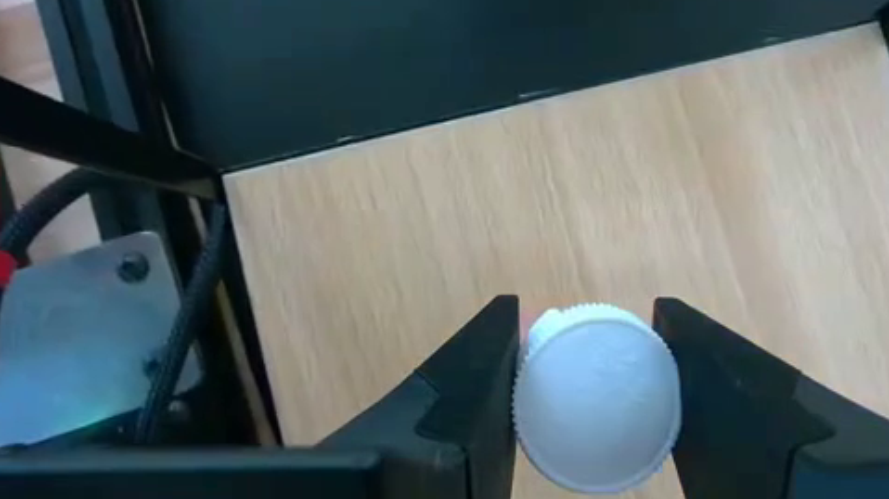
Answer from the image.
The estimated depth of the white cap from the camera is 8.6 cm.
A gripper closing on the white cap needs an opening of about 2.4 cm.
